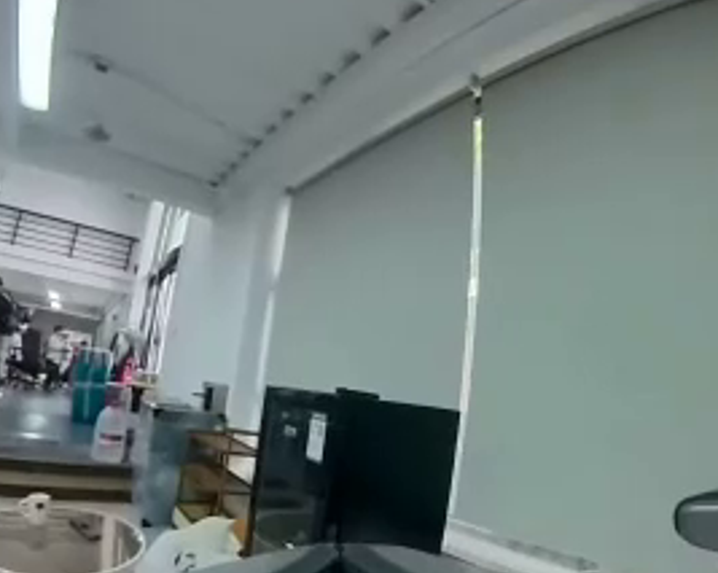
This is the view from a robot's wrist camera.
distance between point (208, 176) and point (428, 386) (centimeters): 310
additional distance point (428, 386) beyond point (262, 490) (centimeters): 70
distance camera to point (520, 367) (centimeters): 136
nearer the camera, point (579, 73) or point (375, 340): point (579, 73)
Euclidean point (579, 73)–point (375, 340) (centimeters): 147
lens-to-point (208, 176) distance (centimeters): 375
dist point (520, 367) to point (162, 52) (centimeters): 256
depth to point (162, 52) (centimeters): 219
